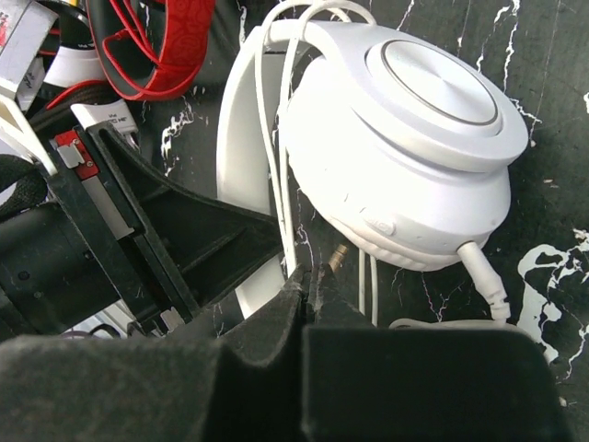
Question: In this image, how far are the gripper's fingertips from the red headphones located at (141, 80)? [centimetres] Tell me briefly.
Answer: Around 24.7 centimeters to the red headphones located at (141, 80).

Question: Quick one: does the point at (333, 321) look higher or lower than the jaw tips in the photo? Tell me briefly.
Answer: In the photo, the point at (333, 321) appears lower than the jaw tips.

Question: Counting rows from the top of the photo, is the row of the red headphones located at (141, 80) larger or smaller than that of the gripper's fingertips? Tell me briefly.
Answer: The row number is smaller for the red headphones located at (141, 80).

